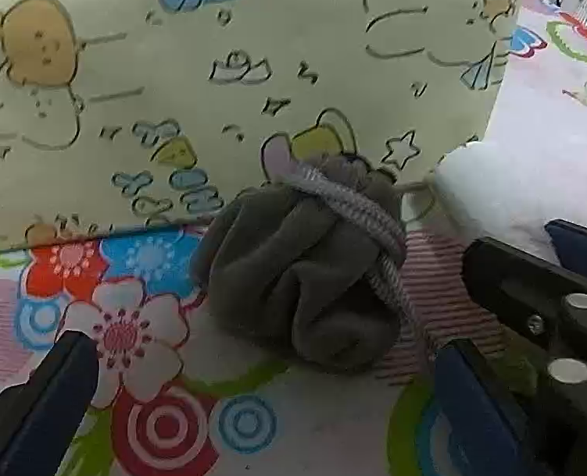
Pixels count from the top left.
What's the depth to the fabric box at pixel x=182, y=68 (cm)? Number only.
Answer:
10.7
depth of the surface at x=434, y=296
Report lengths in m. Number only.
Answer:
0.146
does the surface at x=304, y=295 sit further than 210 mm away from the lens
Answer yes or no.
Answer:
no
